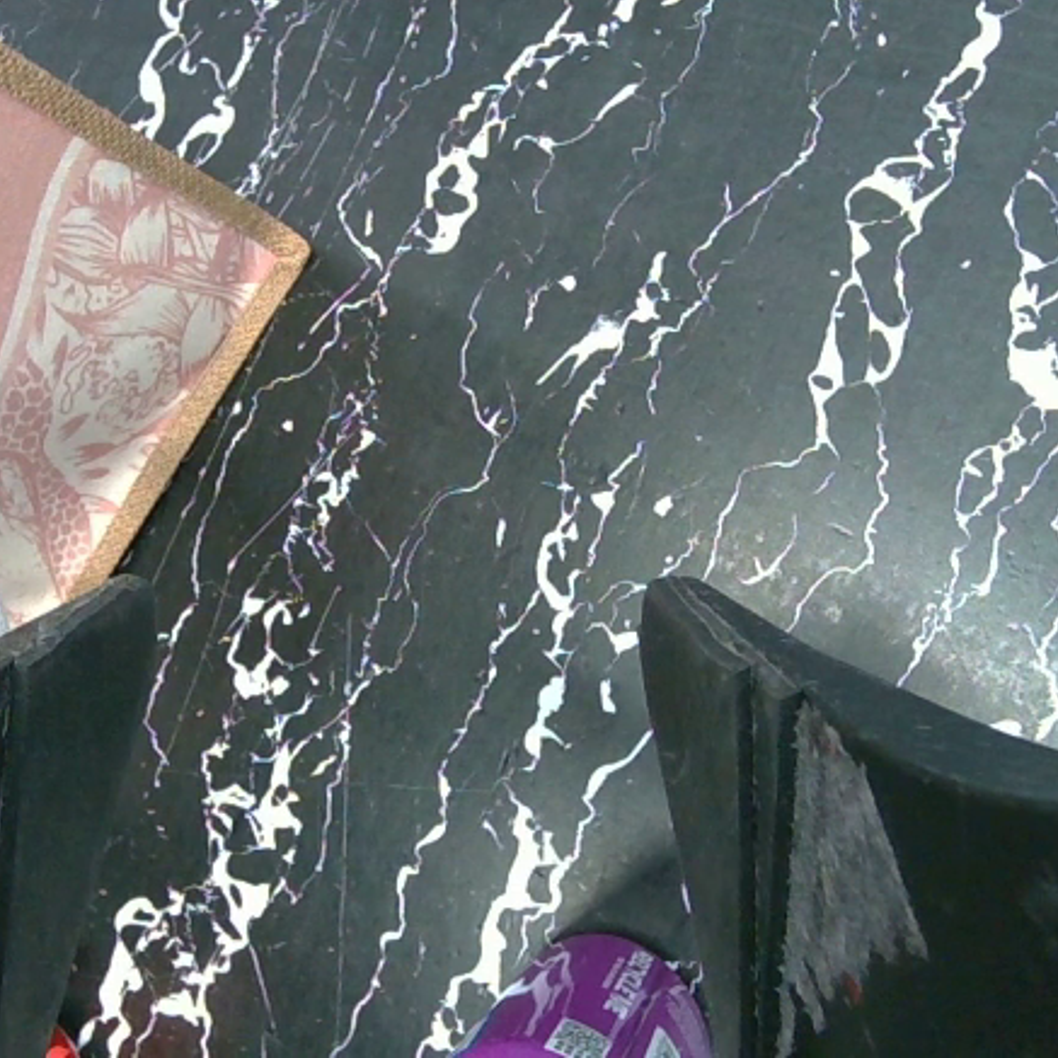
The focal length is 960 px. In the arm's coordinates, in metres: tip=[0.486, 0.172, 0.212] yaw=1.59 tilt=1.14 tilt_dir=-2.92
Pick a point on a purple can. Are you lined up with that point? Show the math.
Purple can: at (596, 998)
Where the gripper would land, going straight down: (639, 645)
Offset right in the image ≈ -0.005 m
Offset up in the image ≈ -0.096 m
Image right, in the arm's axes = (cos(yaw), sin(yaw)) = (cos(1.59), sin(1.59)) = (-0.019, 1.000)
Image up, in the arm's axes = (-sin(yaw), cos(yaw)) = (-1.000, -0.019)
Move = offset right · image right + offset up · image up = -0.005 · (-0.019, 1.000) + (-0.096) · (-1.000, -0.019) = (0.096, -0.003) m
Goal = tip + move = (0.486, 0.172) + (0.096, -0.003) = (0.582, 0.169) m
Length of the move = √(0.096² + (-0.003)²) = 0.096 m
Lined up (within 0.02 m)? 0.096 ≥ 0.02, so no
